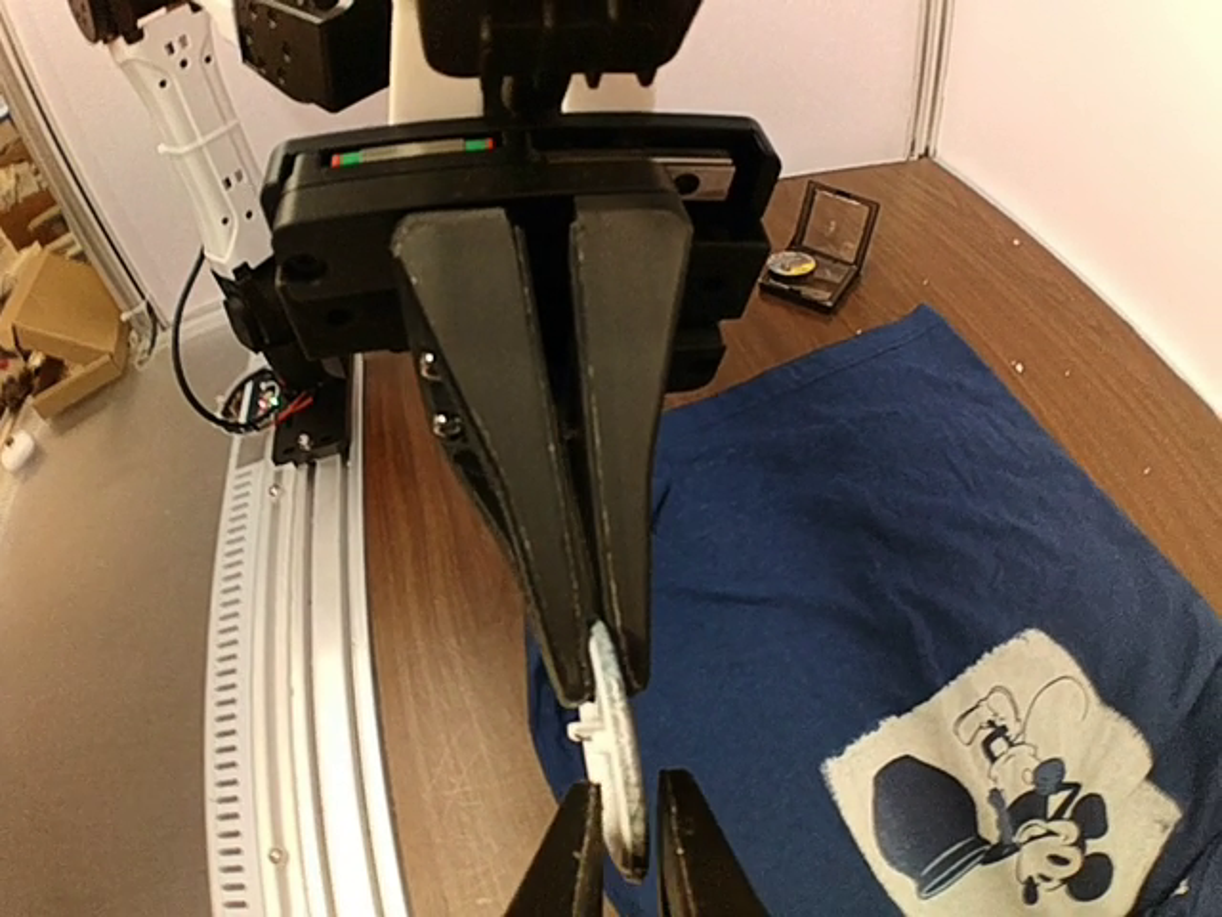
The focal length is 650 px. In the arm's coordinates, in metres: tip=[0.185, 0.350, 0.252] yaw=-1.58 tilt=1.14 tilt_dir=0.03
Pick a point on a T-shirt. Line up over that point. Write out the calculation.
T-shirt: at (936, 692)
Where the gripper would land: (630, 801)
Offset right in the image ≈ 0.149 m
Offset up in the image ≈ 0.088 m
Image right, in the arm's axes = (cos(yaw), sin(yaw)) = (cos(-1.58), sin(-1.58)) = (-0.009, -1.000)
Image up, in the arm's axes = (-sin(yaw), cos(yaw)) = (1.000, -0.009)
Move = offset right × image right + offset up × image up = 0.149 × (-0.009, -1.000) + 0.088 × (1.000, -0.009) = (0.087, -0.150) m
Goal = tip + move = (0.185, 0.350) + (0.087, -0.150) = (0.272, 0.200) m
Distance to move = √(0.087² + (-0.150)²) = 0.173 m
Lined up before the move (within 0.02 m)? 0.173 ≥ 0.02, so no
